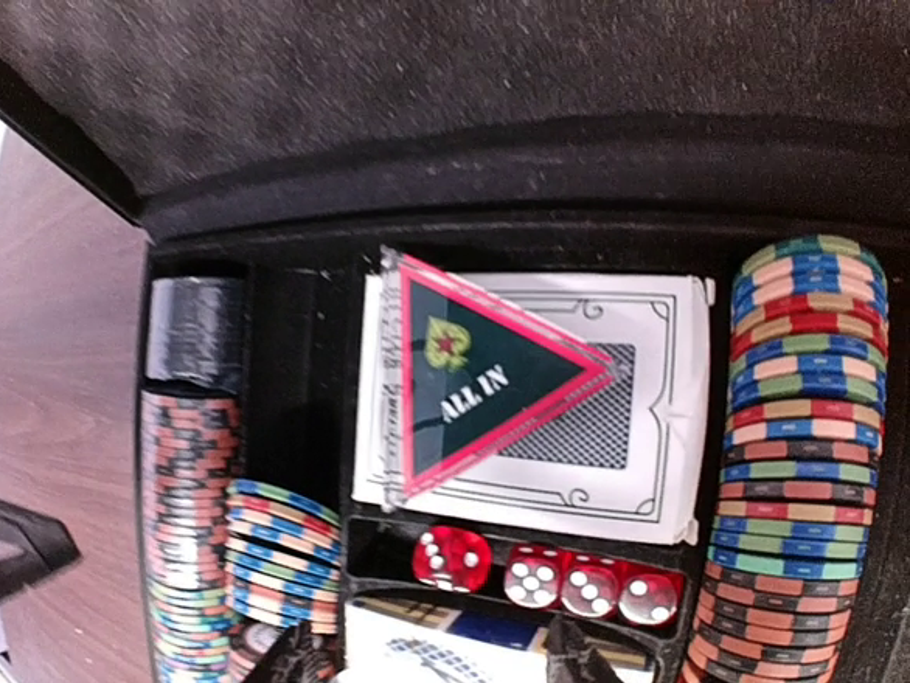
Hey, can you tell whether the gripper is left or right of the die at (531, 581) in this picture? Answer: left
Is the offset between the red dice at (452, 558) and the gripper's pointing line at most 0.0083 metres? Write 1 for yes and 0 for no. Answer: 0
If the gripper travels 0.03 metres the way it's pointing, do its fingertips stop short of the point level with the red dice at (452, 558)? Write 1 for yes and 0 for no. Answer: 1
